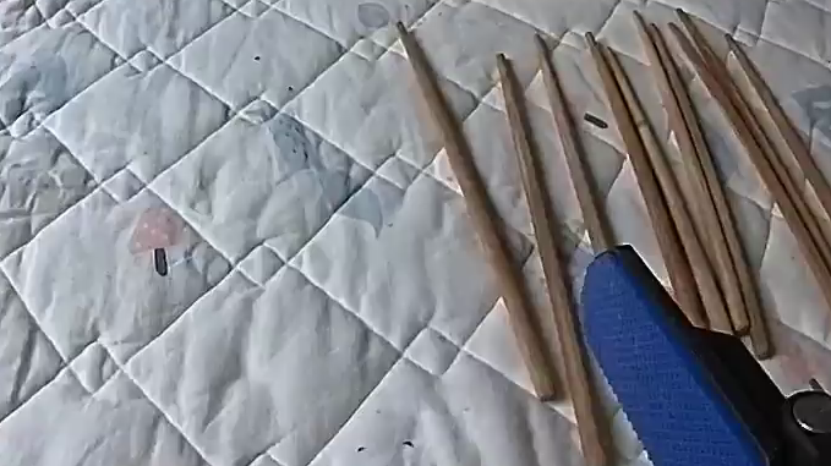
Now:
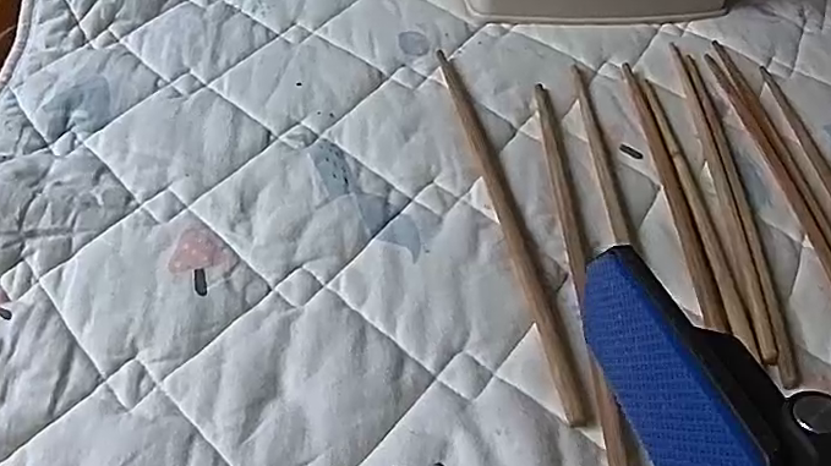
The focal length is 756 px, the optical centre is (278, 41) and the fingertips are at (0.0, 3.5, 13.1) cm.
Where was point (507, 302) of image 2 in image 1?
[472, 276]
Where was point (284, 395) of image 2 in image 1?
[248, 376]
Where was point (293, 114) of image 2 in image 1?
[251, 89]
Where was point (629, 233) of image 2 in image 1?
[595, 203]
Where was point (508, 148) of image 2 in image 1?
[470, 119]
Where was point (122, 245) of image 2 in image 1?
[82, 226]
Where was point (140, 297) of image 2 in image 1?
[100, 280]
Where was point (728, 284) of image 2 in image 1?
[698, 254]
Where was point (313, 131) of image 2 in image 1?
[273, 106]
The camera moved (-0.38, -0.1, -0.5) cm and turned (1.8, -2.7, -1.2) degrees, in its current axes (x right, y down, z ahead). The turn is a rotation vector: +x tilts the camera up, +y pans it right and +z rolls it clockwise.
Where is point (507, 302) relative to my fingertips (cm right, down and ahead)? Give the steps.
Match in image 1: (472, 276)
Lens distortion: too large to triangulate
Depth by eye ≈ 28.3 cm
Right of the camera ≈ 9.3 cm
Down from the camera ≈ 10.6 cm
Offset = (right, down, depth) - fingertips = (9.3, 10.6, 28.3) - (0.0, 3.5, 13.1) = (9.3, 7.1, 15.2) cm
Between the fingers? no
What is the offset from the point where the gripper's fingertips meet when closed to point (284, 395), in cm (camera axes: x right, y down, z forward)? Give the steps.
Match in image 1: (248, 376)
Lens distortion: too large to triangulate
Depth by eye ≈ 25.4 cm
Right of the camera ≈ 0.2 cm
Down from the camera ≈ 12.9 cm
Offset = (right, down, depth) - fingertips = (0.2, 12.9, 25.4) - (0.0, 3.5, 13.1) = (0.2, 9.4, 12.3) cm
Between the fingers? no
